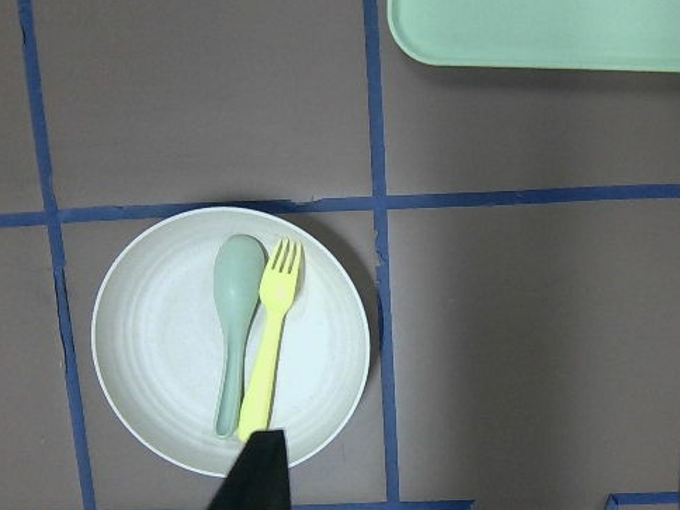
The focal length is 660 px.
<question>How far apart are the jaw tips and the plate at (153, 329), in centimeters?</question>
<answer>The plate at (153, 329) is 39.4cm away.</answer>
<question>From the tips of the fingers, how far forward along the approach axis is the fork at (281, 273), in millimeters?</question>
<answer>Around 309mm to go.</answer>
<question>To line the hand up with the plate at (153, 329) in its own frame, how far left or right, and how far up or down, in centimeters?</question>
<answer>Move 22.7cm left and 6.0cm down.</answer>
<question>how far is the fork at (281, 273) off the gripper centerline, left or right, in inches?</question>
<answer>Best guess: 5.0in left.</answer>
